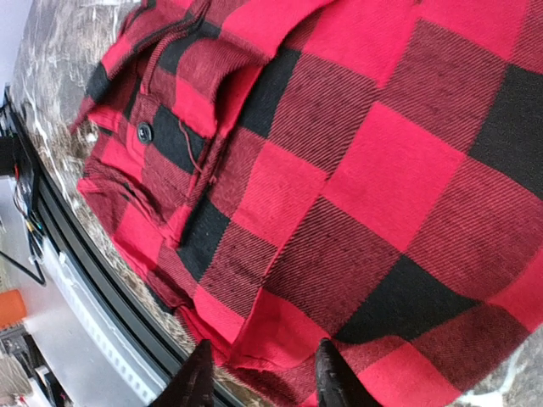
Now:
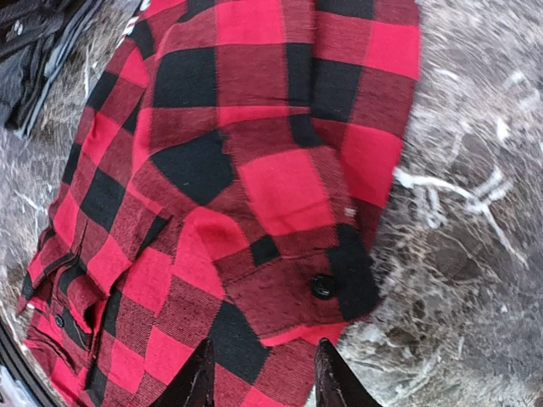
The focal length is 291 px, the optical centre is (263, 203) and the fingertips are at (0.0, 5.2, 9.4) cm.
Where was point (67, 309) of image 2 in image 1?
[166, 107]
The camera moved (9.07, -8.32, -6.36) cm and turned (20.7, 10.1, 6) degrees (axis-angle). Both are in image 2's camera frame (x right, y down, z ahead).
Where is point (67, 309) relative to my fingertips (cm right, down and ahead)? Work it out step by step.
In image 1: (166, 107)
Lens distortion: too large to triangulate
Depth ~ 19.7 cm
Right of the camera ~ -16.7 cm
Down from the camera ~ 9.0 cm
From the fingertips = (right, down, depth) - fingertips = (-16.7, 9.0, 19.7) - (0.0, 5.2, 9.4) = (-16.7, 3.8, 10.3) cm
If I closed now, would that point be between the fingertips? no
